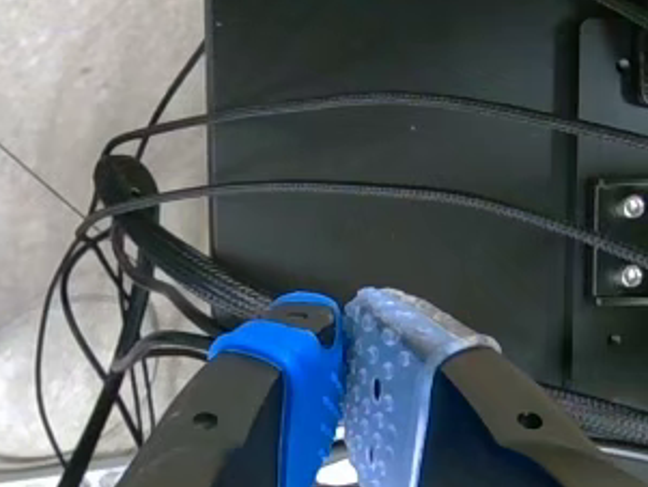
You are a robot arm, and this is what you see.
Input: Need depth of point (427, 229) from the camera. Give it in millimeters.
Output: I'd estimate 385 mm.
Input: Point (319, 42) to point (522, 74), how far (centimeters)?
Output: Close to 9.2 cm.
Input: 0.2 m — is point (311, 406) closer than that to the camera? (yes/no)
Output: yes
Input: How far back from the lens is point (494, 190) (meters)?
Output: 0.389 m, roughly.
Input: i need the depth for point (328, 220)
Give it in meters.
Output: That's 0.375 m.
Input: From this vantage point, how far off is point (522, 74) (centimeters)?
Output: About 38.6 cm.
